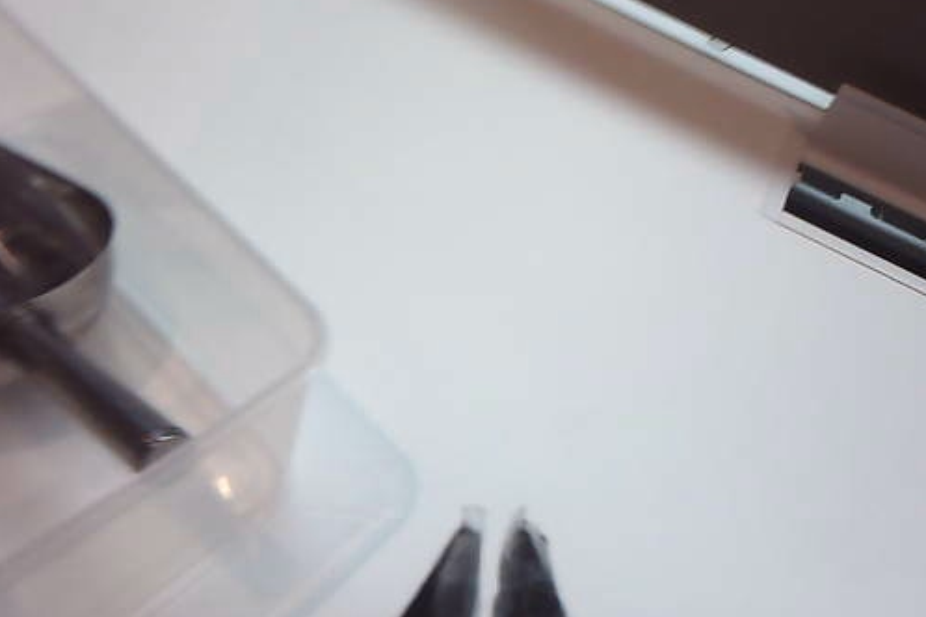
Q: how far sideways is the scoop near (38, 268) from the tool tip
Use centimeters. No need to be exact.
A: It's 22 centimeters left.
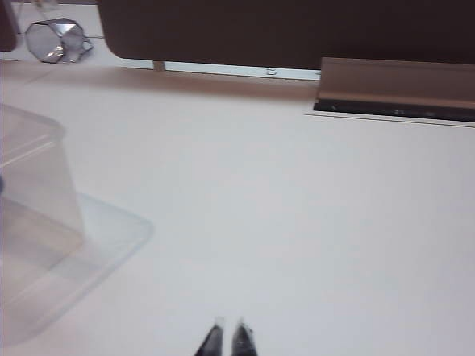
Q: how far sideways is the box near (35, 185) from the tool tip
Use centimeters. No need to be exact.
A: It's 16 centimeters left.
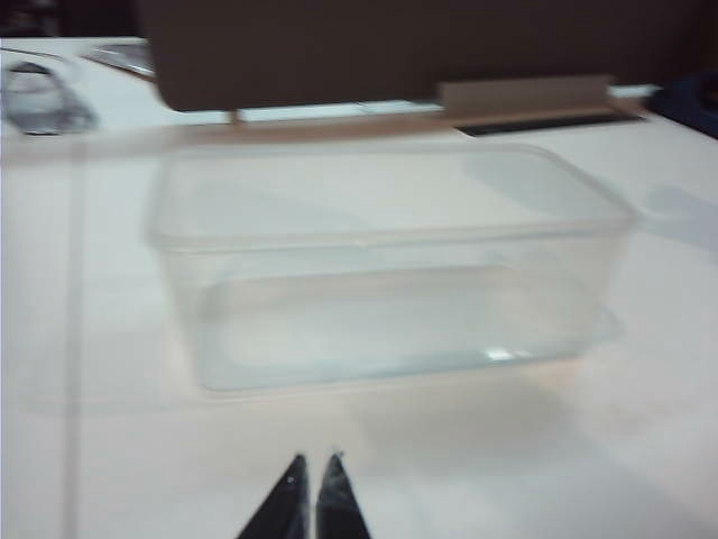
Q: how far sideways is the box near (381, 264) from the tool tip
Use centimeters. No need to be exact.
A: It's 2 centimeters right.
